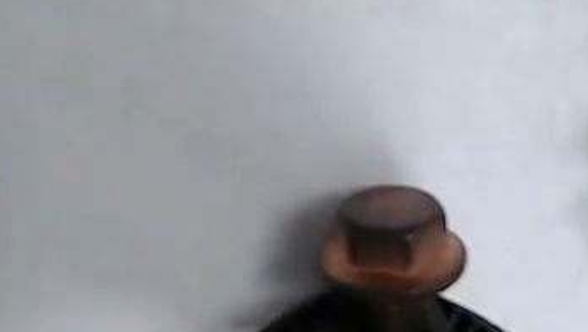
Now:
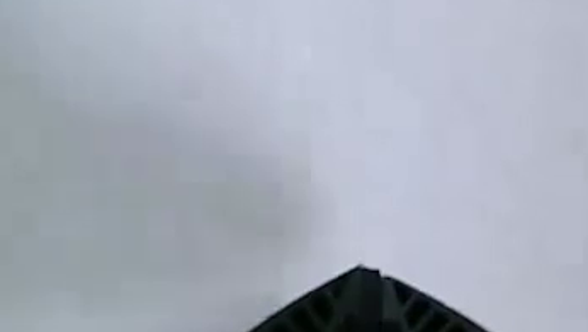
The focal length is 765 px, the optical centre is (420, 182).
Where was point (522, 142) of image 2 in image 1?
out of view
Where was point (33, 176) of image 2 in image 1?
out of view
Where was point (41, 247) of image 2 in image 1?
out of view
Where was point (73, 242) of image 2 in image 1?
out of view
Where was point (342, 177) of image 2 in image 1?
out of view
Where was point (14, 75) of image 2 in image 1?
out of view
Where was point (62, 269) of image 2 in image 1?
out of view
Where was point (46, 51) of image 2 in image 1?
out of view
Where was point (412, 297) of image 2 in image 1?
on the gripper
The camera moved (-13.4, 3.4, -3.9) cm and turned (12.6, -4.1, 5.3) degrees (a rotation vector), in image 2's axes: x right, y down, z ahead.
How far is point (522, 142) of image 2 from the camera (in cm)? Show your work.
Same point in image 1: out of view, so can't triangulate
Estimated depth: about 14.6 cm
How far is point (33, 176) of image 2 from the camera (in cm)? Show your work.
Same point in image 1: out of view, so can't triangulate
Estimated depth: about 14.1 cm
